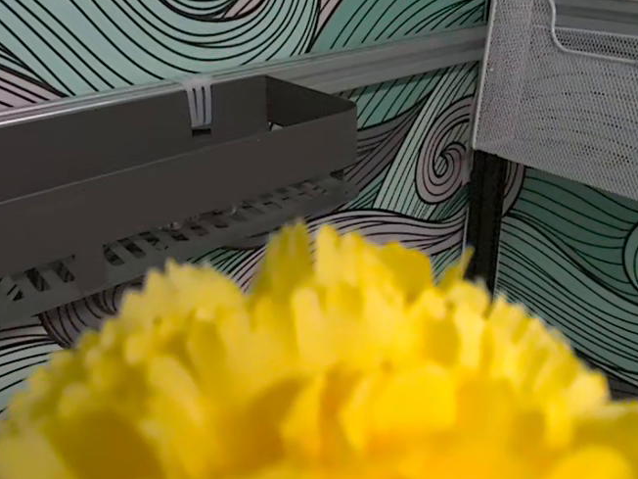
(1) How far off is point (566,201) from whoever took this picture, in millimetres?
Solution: approximately 736 millimetres
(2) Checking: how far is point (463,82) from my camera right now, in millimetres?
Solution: approximately 732 millimetres
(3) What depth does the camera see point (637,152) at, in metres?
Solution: approximately 0.564 metres
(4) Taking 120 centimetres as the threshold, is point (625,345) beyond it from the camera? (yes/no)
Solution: no
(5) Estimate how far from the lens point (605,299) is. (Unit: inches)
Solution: approximately 28.9 inches
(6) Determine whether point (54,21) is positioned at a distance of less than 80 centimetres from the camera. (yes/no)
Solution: yes
